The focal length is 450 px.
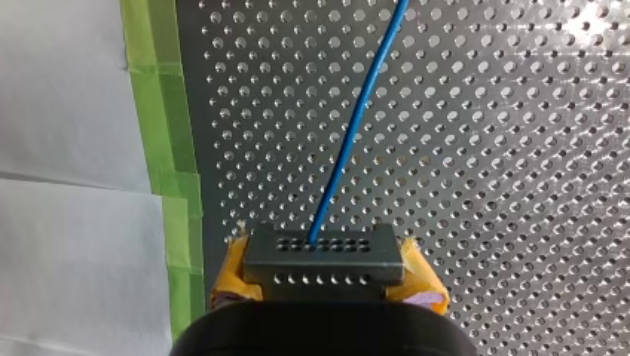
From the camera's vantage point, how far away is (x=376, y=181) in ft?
1.349

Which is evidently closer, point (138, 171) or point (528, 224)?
point (528, 224)

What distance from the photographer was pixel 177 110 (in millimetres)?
410

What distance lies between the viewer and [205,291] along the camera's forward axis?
48.2 cm

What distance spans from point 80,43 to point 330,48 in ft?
0.737

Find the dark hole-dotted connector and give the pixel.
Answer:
(323,260)

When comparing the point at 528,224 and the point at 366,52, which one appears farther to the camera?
the point at 528,224

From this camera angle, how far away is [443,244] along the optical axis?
42.4cm

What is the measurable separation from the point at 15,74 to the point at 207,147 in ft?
0.640

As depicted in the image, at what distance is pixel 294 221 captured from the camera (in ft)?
1.427

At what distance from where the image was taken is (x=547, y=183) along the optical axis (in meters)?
0.386

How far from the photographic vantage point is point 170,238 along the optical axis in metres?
0.463

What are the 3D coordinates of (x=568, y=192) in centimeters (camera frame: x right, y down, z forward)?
(21.6, 0.1, 38.7)

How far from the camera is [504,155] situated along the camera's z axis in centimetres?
38.2

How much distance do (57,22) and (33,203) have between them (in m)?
0.194

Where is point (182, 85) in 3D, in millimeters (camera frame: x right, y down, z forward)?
(-120, -94, 400)

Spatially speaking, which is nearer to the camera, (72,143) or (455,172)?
(455,172)

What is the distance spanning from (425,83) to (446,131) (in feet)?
0.146
